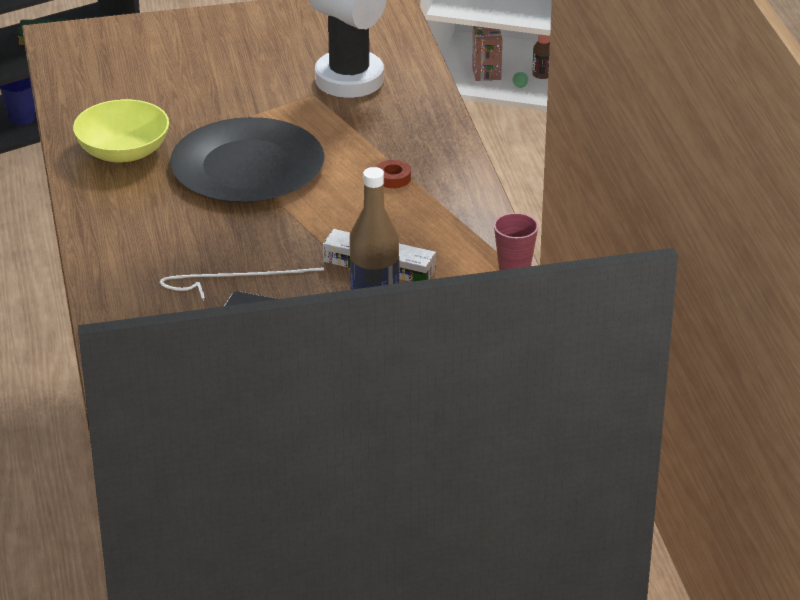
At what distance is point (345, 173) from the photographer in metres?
3.862

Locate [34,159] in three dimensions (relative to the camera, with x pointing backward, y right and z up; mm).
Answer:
(-5295, -872, 335)

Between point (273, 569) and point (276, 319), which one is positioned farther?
point (273, 569)

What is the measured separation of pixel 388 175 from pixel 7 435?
3.686 ft

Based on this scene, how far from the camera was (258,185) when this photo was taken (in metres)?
3.825

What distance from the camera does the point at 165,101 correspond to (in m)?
4.056

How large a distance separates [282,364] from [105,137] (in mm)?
1188

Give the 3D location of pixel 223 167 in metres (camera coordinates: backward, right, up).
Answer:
(-3.871, -0.308, 0.231)

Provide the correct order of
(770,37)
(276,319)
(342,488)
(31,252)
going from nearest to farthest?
(276,319)
(342,488)
(770,37)
(31,252)

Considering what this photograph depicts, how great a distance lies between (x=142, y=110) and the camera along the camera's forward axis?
155.95 inches

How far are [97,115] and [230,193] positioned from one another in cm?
33.0

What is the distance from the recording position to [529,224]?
3.602 m

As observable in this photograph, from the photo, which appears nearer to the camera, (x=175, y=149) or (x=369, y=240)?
(x=369, y=240)

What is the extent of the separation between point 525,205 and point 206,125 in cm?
134.0

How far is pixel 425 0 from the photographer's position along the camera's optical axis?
5.370 m

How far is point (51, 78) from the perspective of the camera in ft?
13.525

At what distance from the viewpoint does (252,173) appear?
151.78 inches
